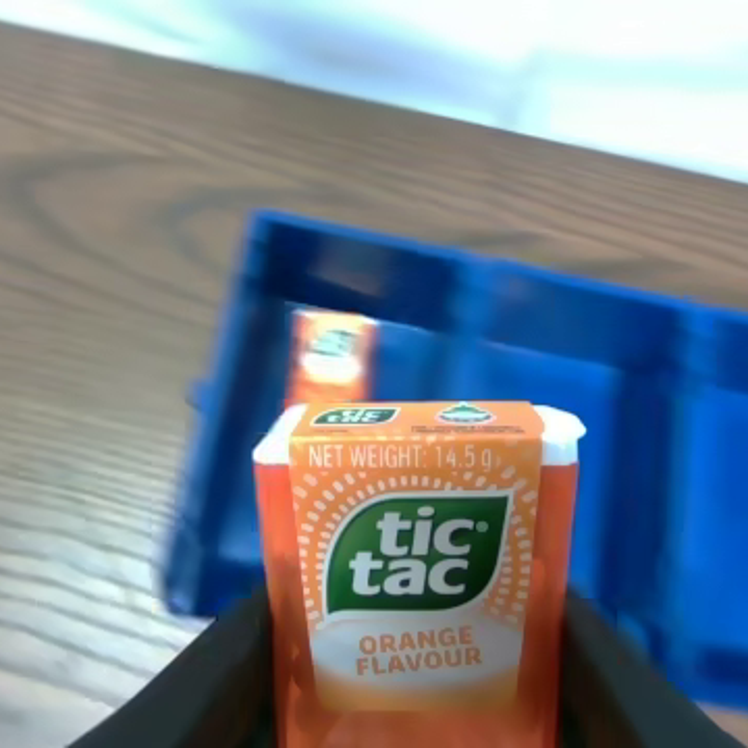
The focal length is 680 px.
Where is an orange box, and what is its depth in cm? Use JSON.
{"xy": [414, 491], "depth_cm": 7.2}
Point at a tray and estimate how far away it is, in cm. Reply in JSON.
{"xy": [746, 559], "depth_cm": 33.8}
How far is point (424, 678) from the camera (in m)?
0.077
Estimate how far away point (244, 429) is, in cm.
31.4
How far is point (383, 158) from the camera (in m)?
0.390
